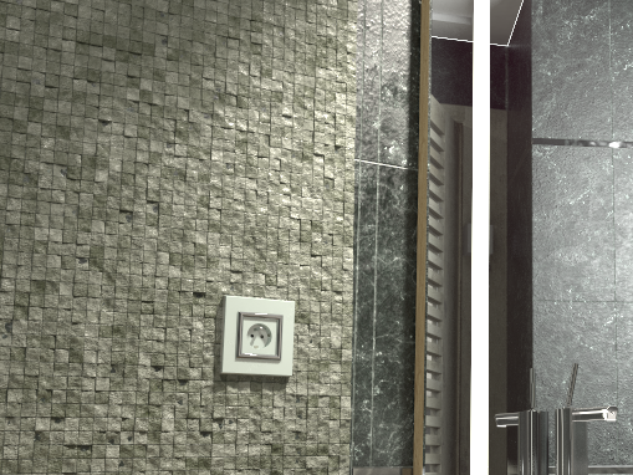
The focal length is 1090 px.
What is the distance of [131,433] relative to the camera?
1774mm

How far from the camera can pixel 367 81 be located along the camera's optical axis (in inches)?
81.1

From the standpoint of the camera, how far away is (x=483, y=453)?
1971 millimetres

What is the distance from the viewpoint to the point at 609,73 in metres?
2.26

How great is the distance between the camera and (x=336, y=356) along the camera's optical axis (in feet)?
6.35

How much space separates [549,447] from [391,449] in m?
0.32

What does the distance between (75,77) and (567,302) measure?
0.99m

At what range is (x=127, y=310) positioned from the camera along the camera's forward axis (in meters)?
1.80

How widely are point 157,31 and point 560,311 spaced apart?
901 millimetres

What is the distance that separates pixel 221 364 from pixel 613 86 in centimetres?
103

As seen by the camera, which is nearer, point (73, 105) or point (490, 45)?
point (73, 105)

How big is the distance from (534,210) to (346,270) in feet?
1.36

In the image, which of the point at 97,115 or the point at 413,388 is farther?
the point at 413,388

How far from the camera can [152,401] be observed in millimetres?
1792

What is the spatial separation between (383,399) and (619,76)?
0.89 m

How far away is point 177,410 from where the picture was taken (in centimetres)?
180

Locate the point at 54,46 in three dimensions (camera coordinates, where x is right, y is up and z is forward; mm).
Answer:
(-401, 300, 1829)

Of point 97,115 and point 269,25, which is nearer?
point 97,115

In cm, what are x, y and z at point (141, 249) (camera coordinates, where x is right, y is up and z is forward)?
(-27, -2, 183)

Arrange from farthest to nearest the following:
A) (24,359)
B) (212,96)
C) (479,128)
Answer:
(479,128) > (212,96) > (24,359)

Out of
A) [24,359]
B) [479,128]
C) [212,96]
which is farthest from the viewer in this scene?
[479,128]

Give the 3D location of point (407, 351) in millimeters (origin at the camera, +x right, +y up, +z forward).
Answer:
(165, -208, 1996)

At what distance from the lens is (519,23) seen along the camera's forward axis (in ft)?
7.15
